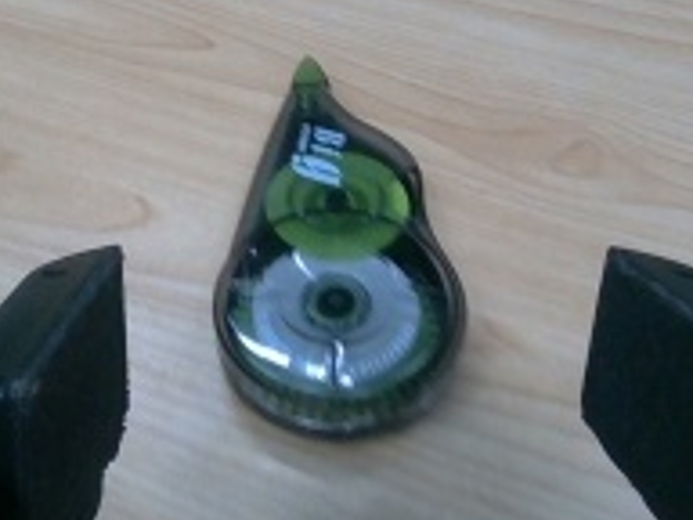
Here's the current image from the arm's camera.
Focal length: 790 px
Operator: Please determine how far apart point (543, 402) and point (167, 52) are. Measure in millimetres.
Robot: About 140 millimetres.
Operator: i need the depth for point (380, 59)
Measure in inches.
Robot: Point (380, 59) sits about 8.7 inches away.
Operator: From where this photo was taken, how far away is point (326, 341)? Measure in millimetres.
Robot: Point (326, 341) sits about 148 millimetres away.
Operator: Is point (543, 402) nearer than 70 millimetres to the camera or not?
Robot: no
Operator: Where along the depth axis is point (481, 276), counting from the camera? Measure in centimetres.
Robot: 17.6 centimetres.
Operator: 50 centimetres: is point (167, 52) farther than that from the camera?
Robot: no
